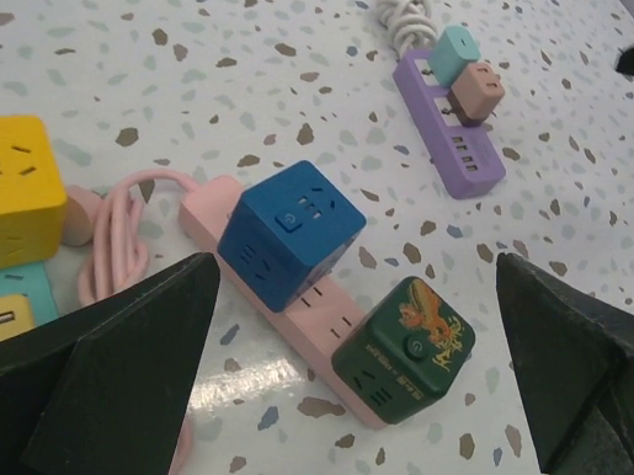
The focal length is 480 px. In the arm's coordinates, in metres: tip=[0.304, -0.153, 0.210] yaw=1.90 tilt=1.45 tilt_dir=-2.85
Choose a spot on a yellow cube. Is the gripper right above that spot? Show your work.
Yellow cube: at (11, 192)
Spot straight below the gripper: (265, 391)
Gap right in the picture ≈ -0.142 m
Gap up in the picture ≈ 0.062 m
Picture right, in the arm's axes = (cos(yaw), sin(yaw)) = (cos(1.90), sin(1.90)) = (-0.323, 0.946)
Picture up, in the arm's axes = (-sin(yaw), cos(yaw)) = (-0.946, -0.323)
Move = gap right × picture right + gap up × picture up = -0.142 × (-0.323, 0.946) + 0.062 × (-0.946, -0.323) = (-0.013, -0.154) m
Target = tip + move = (0.304, -0.153) + (-0.013, -0.154) = (0.291, -0.307) m
Distance to move = √((-0.013)² + (-0.154)²) = 0.155 m
Lined up (within 0.02 m)? 0.155 ≥ 0.02, so no
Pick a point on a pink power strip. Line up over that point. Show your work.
Pink power strip: at (307, 318)
Spot straight below the gripper: (265, 391)
Gap right in the picture ≈ 0.017 m
Gap up in the picture ≈ 0.040 m
Picture right, in the arm's axes = (cos(yaw), sin(yaw)) = (cos(1.90), sin(1.90)) = (-0.323, 0.946)
Picture up, in the arm's axes = (-sin(yaw), cos(yaw)) = (-0.946, -0.323)
Move = gap right × picture right + gap up × picture up = 0.017 × (-0.323, 0.946) + 0.040 × (-0.946, -0.323) = (-0.043, 0.003) m
Target = tip + move = (0.304, -0.153) + (-0.043, 0.003) = (0.261, -0.150) m
Distance to move = √((-0.043)² + 0.003²) = 0.043 m
Lined up before the move (within 0.02 m)? 0.043 ≥ 0.02, so no
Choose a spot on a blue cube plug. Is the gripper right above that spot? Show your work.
Blue cube plug: at (291, 233)
Spot straight below the gripper: (265, 391)
Gap right in the picture ≈ -0.007 m (measured parallel to the ground, though from here the point appears right of the landing spot)
Gap up in the picture ≈ 0.065 m
Picture right, in the arm's axes = (cos(yaw), sin(yaw)) = (cos(1.90), sin(1.90)) = (-0.323, 0.946)
Picture up, in the arm's axes = (-sin(yaw), cos(yaw)) = (-0.946, -0.323)
Move = gap right × picture right + gap up × picture up = -0.007 × (-0.323, 0.946) + 0.065 × (-0.946, -0.323) = (-0.059, -0.028) m
Target = tip + move = (0.304, -0.153) + (-0.059, -0.028) = (0.245, -0.181) m
Distance to move = √((-0.059)² + (-0.028)²) = 0.065 m
Lined up (within 0.02 m)? 0.065 ≥ 0.02, so no
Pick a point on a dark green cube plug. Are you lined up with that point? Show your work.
Dark green cube plug: at (403, 348)
Spot straight below the gripper: (265, 391)
Gap right in the picture ≈ 0.059 m
Gap up in the picture ≈ 0.008 m
Picture right, in the arm's axes = (cos(yaw), sin(yaw)) = (cos(1.90), sin(1.90)) = (-0.323, 0.946)
Picture up, in the arm's axes = (-sin(yaw), cos(yaw)) = (-0.946, -0.323)
Move = gap right × picture right + gap up × picture up = 0.059 × (-0.323, 0.946) + 0.008 × (-0.946, -0.323) = (-0.027, 0.053) m
Target = tip + move = (0.304, -0.153) + (-0.027, 0.053) = (0.277, -0.100) m
Distance to move = √((-0.027)² + 0.053²) = 0.059 m
Lined up (within 0.02 m)? 0.059 ≥ 0.02, so no
